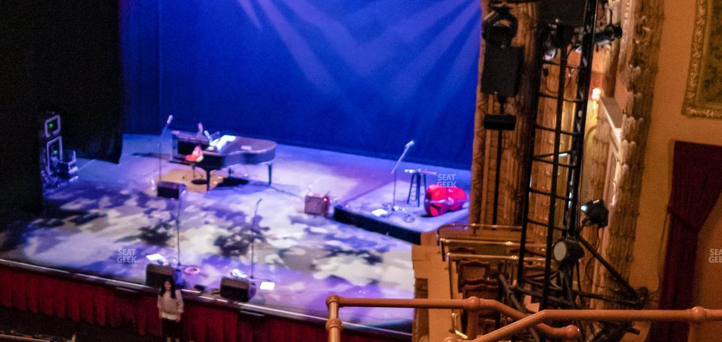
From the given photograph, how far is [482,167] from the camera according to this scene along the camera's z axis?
37.2 feet

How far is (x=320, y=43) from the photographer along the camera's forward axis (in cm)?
1643

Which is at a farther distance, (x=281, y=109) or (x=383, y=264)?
(x=281, y=109)

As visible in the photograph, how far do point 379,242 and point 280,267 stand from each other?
149 centimetres

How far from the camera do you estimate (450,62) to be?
15.7 m

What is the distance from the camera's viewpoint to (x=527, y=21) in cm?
1062

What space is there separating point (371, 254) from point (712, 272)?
5777 millimetres

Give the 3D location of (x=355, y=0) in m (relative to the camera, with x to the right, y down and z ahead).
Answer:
(-0.10, -2.52, 15.96)

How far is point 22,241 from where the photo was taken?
13.5 metres

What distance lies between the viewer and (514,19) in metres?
8.87

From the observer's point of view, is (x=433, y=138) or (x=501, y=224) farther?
(x=433, y=138)

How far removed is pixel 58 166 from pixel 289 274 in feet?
16.0

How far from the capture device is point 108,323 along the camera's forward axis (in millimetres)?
12234

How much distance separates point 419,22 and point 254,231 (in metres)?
4.24

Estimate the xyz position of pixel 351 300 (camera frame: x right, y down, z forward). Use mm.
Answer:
(-44, 570, 4685)

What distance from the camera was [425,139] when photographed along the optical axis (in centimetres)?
1620

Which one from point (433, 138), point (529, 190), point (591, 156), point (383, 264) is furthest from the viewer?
point (433, 138)

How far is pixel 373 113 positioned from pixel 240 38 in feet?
7.99

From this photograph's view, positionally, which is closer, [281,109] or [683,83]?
[683,83]

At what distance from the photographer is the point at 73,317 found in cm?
1243

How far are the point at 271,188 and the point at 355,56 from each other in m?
2.56

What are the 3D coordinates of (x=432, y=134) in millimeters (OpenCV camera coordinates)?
(1048, -537, 16135)

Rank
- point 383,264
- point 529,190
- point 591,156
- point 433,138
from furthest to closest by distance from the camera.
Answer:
1. point 433,138
2. point 383,264
3. point 591,156
4. point 529,190
